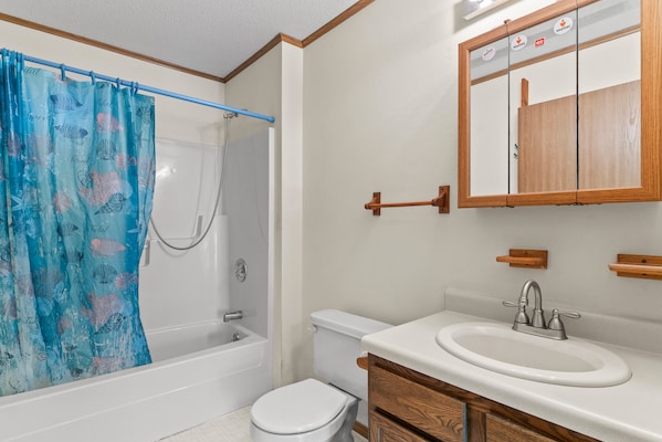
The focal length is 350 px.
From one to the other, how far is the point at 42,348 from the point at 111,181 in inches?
33.9

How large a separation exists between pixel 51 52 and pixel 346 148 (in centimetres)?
205

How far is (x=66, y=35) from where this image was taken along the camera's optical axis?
7.71ft

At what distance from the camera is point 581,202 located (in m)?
1.13

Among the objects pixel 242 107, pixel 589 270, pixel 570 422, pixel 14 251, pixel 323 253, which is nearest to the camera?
pixel 570 422

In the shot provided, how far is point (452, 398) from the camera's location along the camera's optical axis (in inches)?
37.7

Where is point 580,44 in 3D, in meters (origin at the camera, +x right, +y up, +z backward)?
(0.82, 0.58, -1.17)

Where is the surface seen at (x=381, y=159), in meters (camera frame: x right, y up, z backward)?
(0.27, 0.32, -1.88)

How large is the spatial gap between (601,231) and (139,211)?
2.07 metres

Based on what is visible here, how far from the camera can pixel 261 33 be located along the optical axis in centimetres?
234

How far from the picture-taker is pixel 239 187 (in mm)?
2816

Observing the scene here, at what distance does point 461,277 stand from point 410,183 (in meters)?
0.51

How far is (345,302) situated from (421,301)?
55 centimetres

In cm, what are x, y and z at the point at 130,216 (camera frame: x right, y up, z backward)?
(-106, 3, -187)

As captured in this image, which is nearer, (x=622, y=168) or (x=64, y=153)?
(x=622, y=168)

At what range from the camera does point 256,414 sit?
1.46 metres

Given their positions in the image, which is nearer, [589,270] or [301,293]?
[589,270]

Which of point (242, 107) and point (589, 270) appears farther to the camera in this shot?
point (242, 107)

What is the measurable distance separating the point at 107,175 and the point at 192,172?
1.08m

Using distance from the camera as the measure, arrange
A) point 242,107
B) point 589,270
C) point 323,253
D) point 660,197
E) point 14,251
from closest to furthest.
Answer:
point 660,197
point 589,270
point 14,251
point 323,253
point 242,107

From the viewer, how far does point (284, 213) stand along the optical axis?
237 cm

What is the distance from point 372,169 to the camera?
193 cm

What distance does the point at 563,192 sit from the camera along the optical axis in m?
1.17
